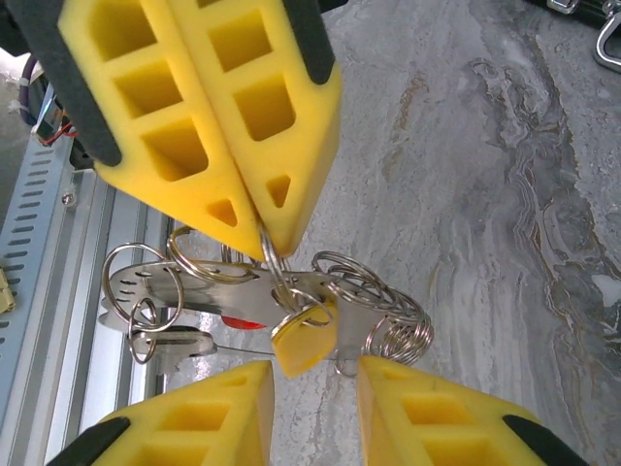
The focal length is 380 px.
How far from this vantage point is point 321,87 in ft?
0.236

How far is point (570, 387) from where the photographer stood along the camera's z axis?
22.0cm

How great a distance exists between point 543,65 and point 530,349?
0.842 feet

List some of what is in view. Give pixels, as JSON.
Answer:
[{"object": "yellow-headed key", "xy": [308, 336]}, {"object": "flat metal plate", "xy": [195, 289]}, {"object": "held ring", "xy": [277, 265]}]

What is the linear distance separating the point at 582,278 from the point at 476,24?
0.864 feet

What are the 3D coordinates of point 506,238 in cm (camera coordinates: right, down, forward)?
(13.7, 0.3, 26.5)

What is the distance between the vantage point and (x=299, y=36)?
0.069 metres

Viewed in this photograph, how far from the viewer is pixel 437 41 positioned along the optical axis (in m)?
0.361

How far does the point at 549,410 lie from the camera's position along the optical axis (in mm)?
216

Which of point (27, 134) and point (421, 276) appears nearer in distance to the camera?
point (421, 276)

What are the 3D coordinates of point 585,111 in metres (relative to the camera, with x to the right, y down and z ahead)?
(0.227, -0.101, 0.311)

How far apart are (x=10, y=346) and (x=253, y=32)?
0.291 metres

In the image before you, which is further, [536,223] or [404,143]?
[404,143]

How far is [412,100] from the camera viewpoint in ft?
1.079

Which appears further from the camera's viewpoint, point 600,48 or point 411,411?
point 600,48

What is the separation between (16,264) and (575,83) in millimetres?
479

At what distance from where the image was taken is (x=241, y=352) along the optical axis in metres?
0.243

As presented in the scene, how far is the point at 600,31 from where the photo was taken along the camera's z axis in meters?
0.351
